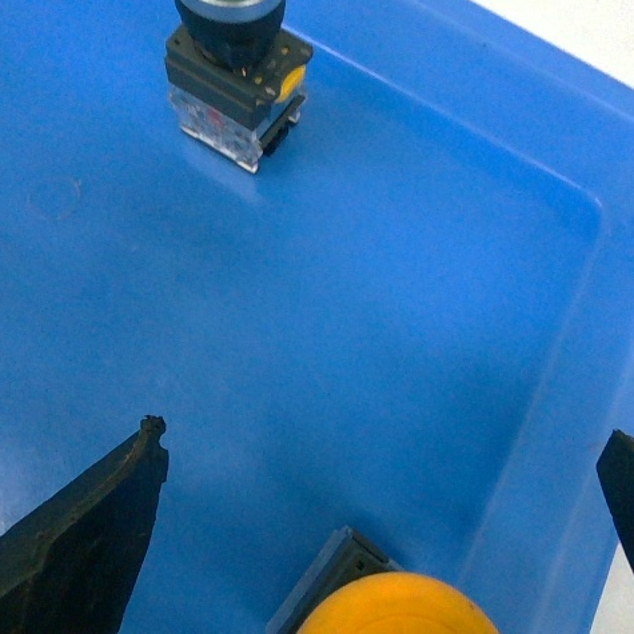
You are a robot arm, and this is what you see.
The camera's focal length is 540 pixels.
[INFO] left-right and up-down from the gripper's centerline to the green-capped button near column 230, row 76: 4 cm to the left / 6 cm up.
[INFO] the green-capped button near column 230, row 76 offset from fingertips along pointing direction: 9 cm.
